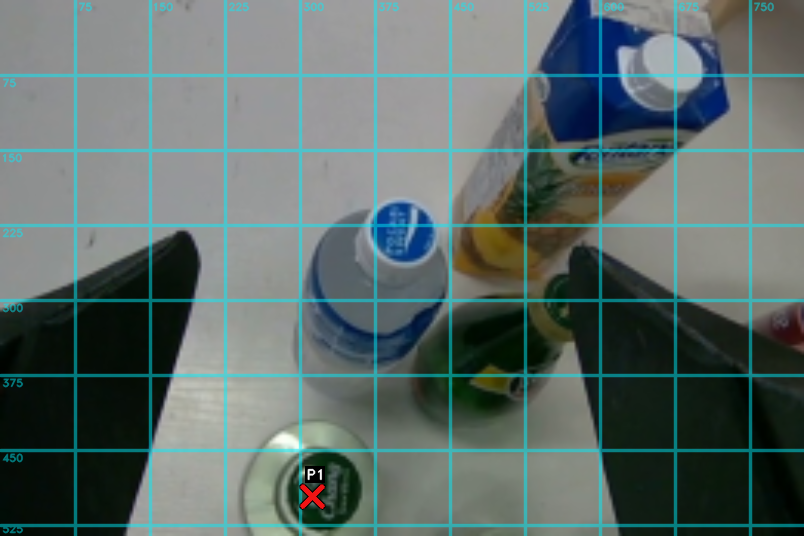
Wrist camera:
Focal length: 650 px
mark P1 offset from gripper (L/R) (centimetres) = left: 2.8
